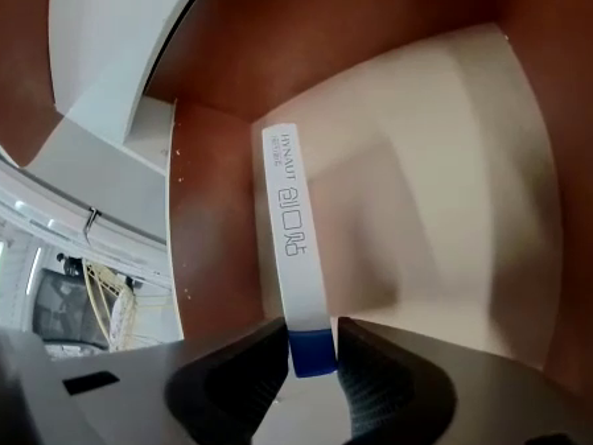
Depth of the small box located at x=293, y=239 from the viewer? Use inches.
3.9 in.
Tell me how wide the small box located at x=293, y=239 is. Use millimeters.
21 mm.
